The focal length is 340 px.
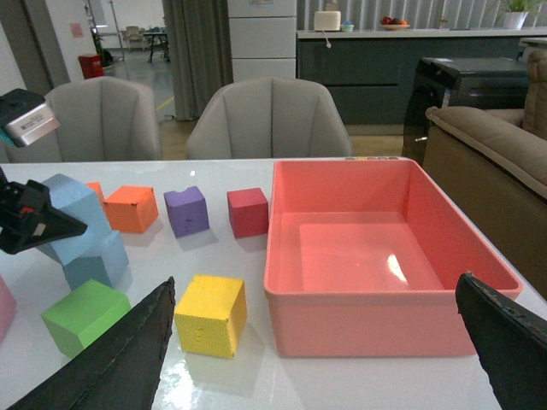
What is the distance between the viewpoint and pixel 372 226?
1.955ft

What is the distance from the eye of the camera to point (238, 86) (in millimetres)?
1018

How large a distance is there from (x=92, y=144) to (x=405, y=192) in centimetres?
96.2

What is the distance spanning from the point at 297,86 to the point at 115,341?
103.0 cm

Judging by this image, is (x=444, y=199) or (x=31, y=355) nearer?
(x=31, y=355)

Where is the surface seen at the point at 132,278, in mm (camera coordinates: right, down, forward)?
(-206, 102, 495)

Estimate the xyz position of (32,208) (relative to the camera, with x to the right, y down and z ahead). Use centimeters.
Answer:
(-21.4, 0.0, 29.9)

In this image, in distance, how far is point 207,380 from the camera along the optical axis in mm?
356

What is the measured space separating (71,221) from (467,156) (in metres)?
1.421

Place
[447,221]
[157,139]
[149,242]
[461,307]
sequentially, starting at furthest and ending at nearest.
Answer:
[157,139], [149,242], [447,221], [461,307]

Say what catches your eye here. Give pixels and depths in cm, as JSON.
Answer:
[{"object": "held block", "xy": [73, 200], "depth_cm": 37.2}]

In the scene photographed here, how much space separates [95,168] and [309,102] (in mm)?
621

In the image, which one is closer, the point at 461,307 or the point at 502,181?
the point at 461,307

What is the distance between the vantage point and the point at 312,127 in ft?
3.377

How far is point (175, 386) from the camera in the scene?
13.84 inches

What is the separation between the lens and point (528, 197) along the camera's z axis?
1.015 m

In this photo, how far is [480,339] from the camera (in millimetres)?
90

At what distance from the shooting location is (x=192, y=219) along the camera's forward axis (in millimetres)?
575
